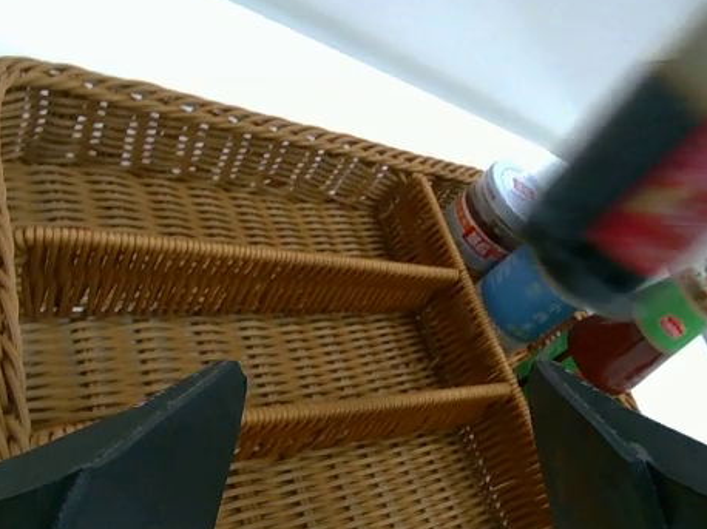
The brown wicker divided tray at (82, 299) is located 7.4 inches from the end effector's fingertips.
